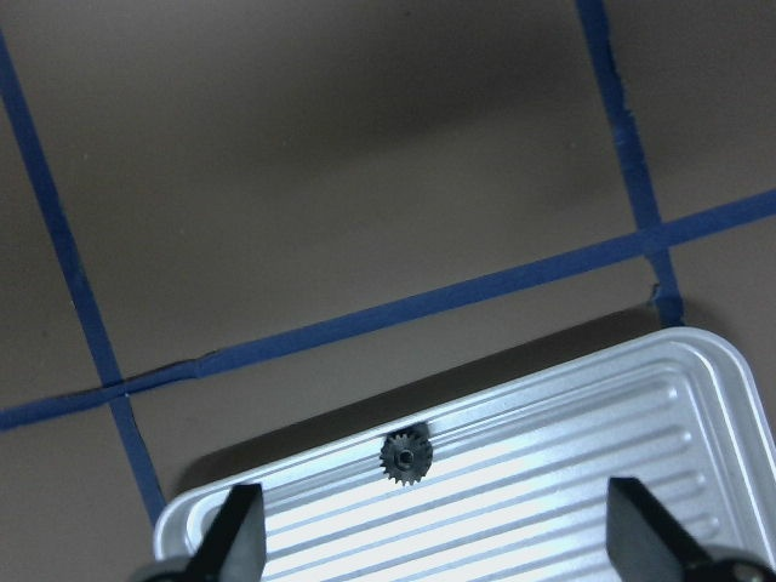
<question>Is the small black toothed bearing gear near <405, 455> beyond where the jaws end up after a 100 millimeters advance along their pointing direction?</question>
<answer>Nope.</answer>
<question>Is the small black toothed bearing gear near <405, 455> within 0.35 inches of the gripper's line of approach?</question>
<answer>Nope.</answer>
